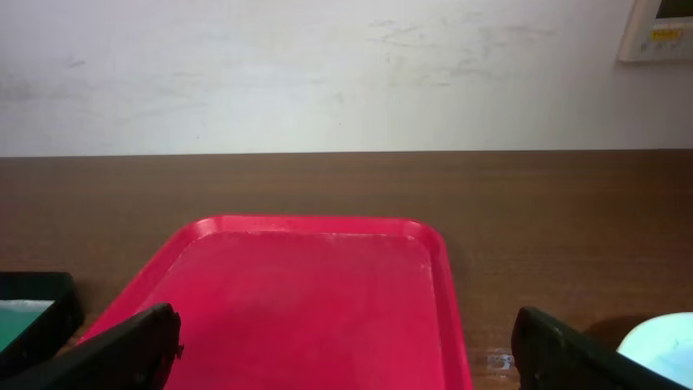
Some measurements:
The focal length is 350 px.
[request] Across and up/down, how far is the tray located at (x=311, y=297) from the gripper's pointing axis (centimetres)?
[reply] left: 3.1; down: 15.3
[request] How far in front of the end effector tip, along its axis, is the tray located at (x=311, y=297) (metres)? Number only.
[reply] 0.186
